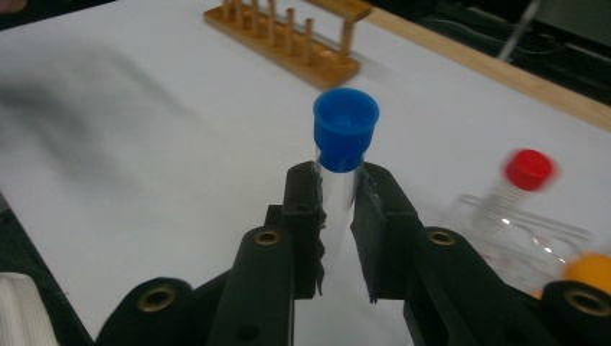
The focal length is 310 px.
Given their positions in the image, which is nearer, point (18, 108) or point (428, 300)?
point (428, 300)

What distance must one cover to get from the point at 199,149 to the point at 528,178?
268mm

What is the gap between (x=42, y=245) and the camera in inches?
9.46

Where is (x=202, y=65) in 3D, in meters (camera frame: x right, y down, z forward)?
(-0.131, -0.137, 0.399)

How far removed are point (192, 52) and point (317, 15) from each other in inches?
8.37

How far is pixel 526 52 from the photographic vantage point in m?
1.676

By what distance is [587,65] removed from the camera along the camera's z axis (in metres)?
1.626

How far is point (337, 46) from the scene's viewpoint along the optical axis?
45.1 cm

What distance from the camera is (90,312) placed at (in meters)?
0.213

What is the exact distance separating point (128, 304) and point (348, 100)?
60 millimetres

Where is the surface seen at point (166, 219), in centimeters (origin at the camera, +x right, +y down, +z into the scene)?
(-11.6, 3.9, 26.1)

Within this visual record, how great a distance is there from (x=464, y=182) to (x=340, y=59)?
0.206 m

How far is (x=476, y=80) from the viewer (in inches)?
16.41

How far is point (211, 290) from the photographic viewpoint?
0.066 m

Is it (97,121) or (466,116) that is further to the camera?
(466,116)

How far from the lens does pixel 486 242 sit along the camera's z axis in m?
0.199

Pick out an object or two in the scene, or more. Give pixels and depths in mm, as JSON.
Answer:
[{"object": "wooden rack", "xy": [288, 39], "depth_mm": 379}, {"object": "red-capped tube", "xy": [522, 180], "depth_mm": 152}, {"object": "blue-capped tube", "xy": [345, 140], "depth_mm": 71}]

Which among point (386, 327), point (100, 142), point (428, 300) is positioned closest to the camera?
point (428, 300)
